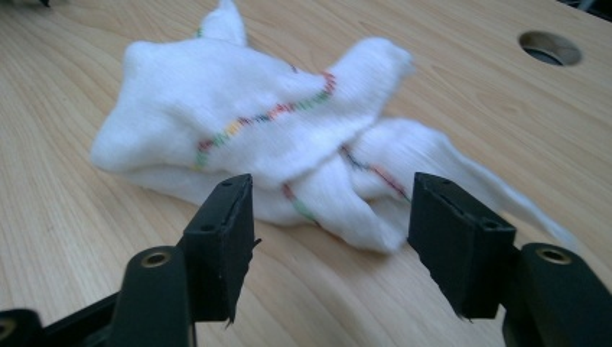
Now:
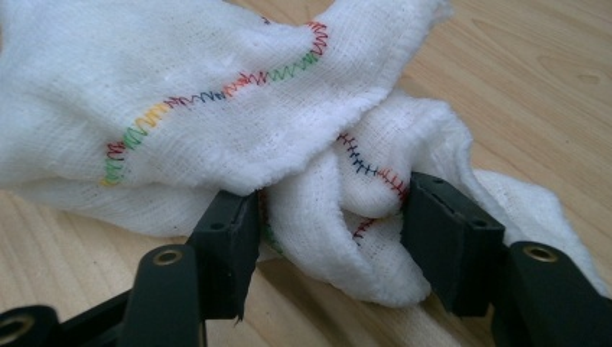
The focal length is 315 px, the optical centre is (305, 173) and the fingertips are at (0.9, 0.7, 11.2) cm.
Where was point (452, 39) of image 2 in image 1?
[418, 80]
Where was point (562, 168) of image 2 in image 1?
[491, 169]
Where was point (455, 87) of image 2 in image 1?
[420, 114]
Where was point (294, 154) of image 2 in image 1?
[310, 158]
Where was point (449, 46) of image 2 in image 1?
[416, 85]
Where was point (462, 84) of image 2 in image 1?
[425, 112]
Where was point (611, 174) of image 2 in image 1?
[522, 173]
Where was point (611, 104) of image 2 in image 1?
[524, 128]
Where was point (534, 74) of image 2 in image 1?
[474, 106]
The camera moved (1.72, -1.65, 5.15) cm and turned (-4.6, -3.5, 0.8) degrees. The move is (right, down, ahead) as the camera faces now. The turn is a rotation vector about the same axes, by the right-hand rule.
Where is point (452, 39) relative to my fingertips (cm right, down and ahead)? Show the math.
Match in image 1: (418, 80)
Lens distortion: small
With the camera's turn undone = (418, 80) rotated by (4.6, 3.5, -0.8) degrees = (442, 47)
Parallax in x = 442 - 452 = -10 px
Pixels from centre = 442 - 305 = 137 px
Depth = (focal length * move right - pixels from centre * move ahead) / parallax = (315 * 1.72 - 137 * 5.15) / (-10) = (541.8 - 705.55) / (-10) = -163.75 / (-10) = 16.4 cm
Right of the camera = (x - centre x) * depth / focal length = (452 - 305) * 16.4 / 315 = 7.7 cm
Down from the camera = (y - centre y) * depth / focal length = (39 - 173) * 16.4 / 315 = -7.0 cm
Offset = (right, down, depth) - fingertips = (7.7, -7.0, 16.4) - (0.9, 0.7, 11.2) = (6.8, -7.7, 5.2) cm
Would the fingertips close on that exact spot? no
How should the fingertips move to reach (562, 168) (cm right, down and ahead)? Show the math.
Match in image 1: (491, 169)
Lens distortion: small
With the camera's turn undone = (491, 169) rotated by (4.6, 3.5, -0.8) degrees = (519, 140)
Parallax in x = 519 - 562 = -43 px
Pixels from centre = 519 - 305 = 214 px
Depth = (focal length * move right - pixels from centre * move ahead) / parallax = (315 * 1.72 - 214 * 5.15) / (-43) = (541.8 - 1102.1) / (-43) = -560.3 / (-43) = 13.0 cm
Right of the camera = (x - centre x) * depth / focal length = (562 - 305) * 13.0 / 315 = 10.6 cm
Down from the camera = (y - centre y) * depth / focal length = (168 - 173) * 13.0 / 315 = -0.2 cm
Offset = (right, down, depth) - fingertips = (10.6, -0.2, 13.0) - (0.9, 0.7, 11.2) = (9.7, -0.9, 1.8) cm
Would the fingertips close on that exact spot? no
